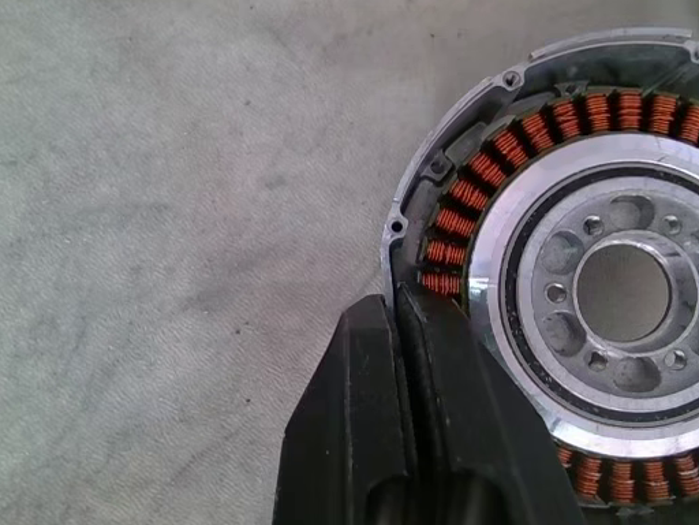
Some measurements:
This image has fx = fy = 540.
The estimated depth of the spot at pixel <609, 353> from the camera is 10.1 cm.
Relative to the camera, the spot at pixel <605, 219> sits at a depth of 10.3 cm.
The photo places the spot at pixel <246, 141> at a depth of 13.0 cm.
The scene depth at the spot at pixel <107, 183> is 12.5 cm.
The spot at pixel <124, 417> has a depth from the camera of 12.1 cm.
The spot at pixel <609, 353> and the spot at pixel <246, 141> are 9.2 cm apart.
